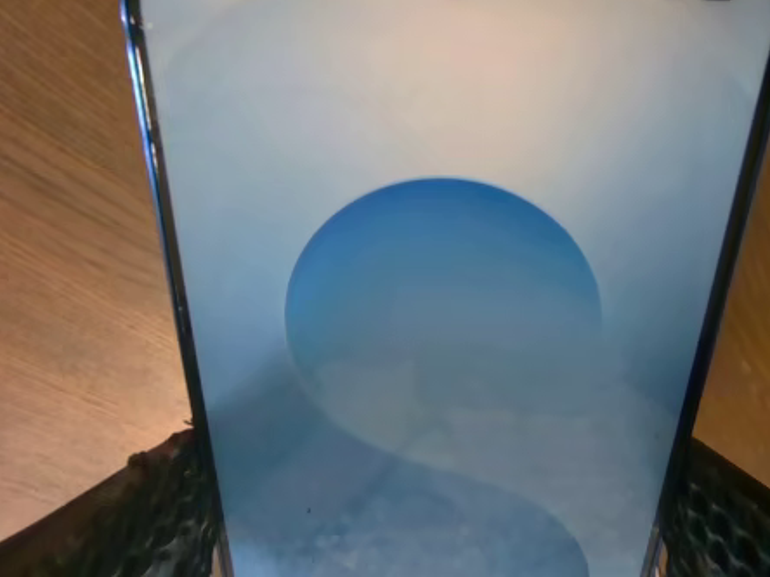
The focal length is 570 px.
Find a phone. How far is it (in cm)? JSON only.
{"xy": [456, 129], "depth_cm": 6.8}
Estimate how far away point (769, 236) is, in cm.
27.9
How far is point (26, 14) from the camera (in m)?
0.159
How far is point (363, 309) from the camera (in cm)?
7.6
